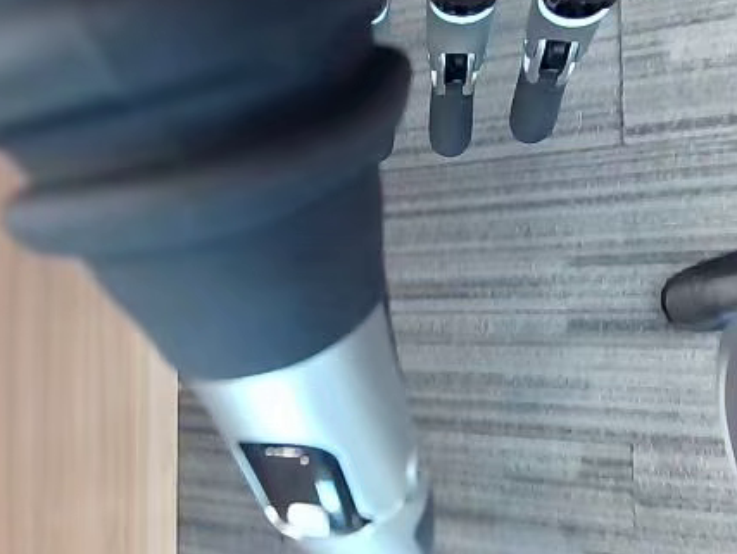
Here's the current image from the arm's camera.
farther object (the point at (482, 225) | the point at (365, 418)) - The point at (482, 225).
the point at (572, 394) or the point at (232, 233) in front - The point at (232, 233).
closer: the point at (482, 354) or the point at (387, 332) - The point at (387, 332).
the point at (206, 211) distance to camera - 5.0 centimeters.
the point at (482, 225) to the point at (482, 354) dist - 14.6 centimeters.
